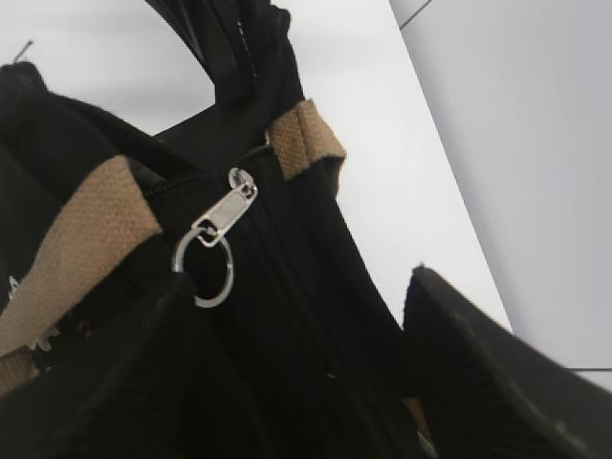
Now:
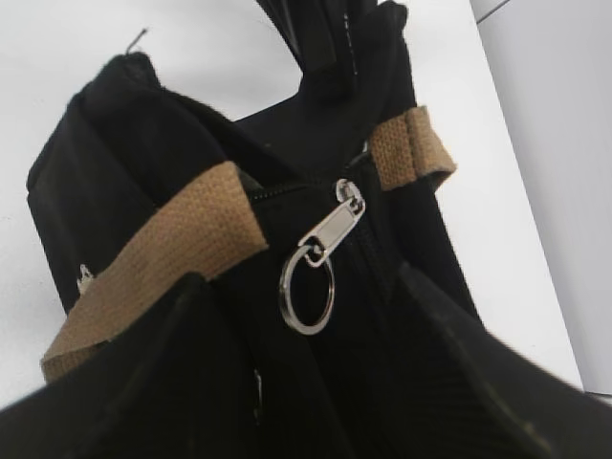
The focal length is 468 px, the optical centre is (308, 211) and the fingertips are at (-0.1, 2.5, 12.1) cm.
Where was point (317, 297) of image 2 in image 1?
[216, 274]
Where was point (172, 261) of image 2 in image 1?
[80, 254]
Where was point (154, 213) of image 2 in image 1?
[59, 211]
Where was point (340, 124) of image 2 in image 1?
[244, 123]
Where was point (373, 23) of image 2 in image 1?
[263, 27]
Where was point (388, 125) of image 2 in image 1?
[283, 119]
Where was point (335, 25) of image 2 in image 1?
[230, 32]
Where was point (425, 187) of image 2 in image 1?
[318, 172]
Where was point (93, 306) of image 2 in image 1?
[19, 311]
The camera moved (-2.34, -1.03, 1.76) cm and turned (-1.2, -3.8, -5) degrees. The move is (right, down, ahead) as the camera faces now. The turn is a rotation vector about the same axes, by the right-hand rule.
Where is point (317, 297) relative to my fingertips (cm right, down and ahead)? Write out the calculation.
In image 1: (216, 274)
Lens distortion: small
Corrected for the turn = (216, 274) rotated by (1.2, 3.8, 5) degrees = (243, 257)
Shift in x = 243 − 317 = -74 px
Pixels from centre = 243 − 308 = -65 px
Depth = (focal length × move right − pixels from centre × move ahead) ÷ shift = (468 × (-2.34) − (-65) × 1.76) ÷ (-74) = (-1095.12 − (-114.4)) ÷ (-74) = -980.72 ÷ (-74) = 13.3 cm
Right of the camera = (x − centre x) × depth ÷ focal length = (317 − 308) × 13.3 ÷ 468 = 0.3 cm
Down from the camera = (y − centre y) × depth ÷ focal length = (297 − 211) × 13.3 ÷ 468 = 2.4 cm
Offset = (right, down, depth) − fingertips = (0.3, 2.4, 13.3) − (-0.1, 2.5, 12.1) = (0.4, -0.1, 1.2) cm
Is that point where the fingertips would close? maybe
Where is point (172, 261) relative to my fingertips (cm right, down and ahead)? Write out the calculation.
In image 1: (80, 254)
Lens distortion: small
Corrected for the turn = (80, 254) rotated by (1.2, 3.8, 5) degrees = (115, 225)
Shift in x = 115 − 172 = -57 px
Pixels from centre = 115 − 308 = -193 px
Depth = (focal length × move right − pixels from centre × move ahead) ÷ shift = (468 × (-2.34) − (-193) × 1.76) ÷ (-57) = (-1095.12 − (-339.68)) ÷ (-57) = -755.44 ÷ (-57) = 13.3 cm
Right of the camera = (x − centre x) × depth ÷ focal length = (172 − 308) × 13.3 ÷ 468 = -3.9 cm
Down from the camera = (y − centre y) × depth ÷ focal length = (261 − 211) × 13.3 ÷ 468 = 1.4 cm
Offset = (right, down, depth) − fingertips = (-3.9, 1.4, 13.3) − (-0.1, 2.5, 12.1) = (-3.8, -1.1, 1.2) cm
Is that point where the fingertips would close? no
